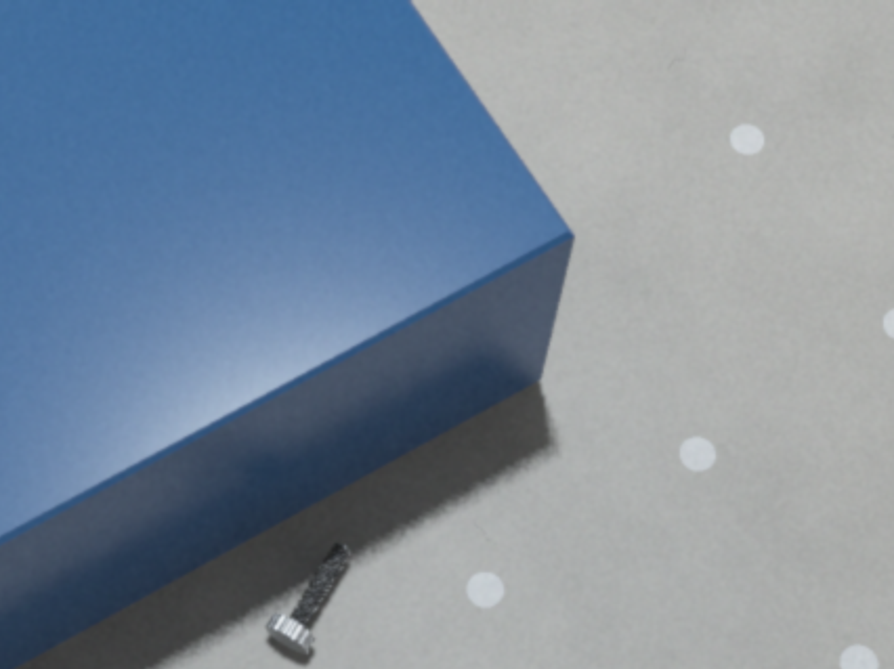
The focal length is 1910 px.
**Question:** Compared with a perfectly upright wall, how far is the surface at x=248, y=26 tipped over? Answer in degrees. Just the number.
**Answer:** 90

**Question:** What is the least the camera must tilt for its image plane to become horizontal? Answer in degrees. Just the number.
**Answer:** 24

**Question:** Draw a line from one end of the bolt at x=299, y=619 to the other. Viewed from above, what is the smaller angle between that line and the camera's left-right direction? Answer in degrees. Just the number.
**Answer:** 61

